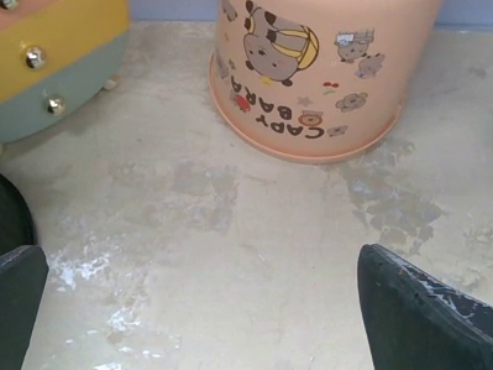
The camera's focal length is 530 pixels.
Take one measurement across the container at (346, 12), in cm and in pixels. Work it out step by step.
Actual size ≈ 19.4 cm
Endpoints: (219, 1), (434, 20)
Size in pixels = √((434 - 219)² + (20 - 1)²) = 216 px
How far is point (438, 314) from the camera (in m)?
0.094
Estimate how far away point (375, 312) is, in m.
0.131
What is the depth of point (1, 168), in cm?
59.7
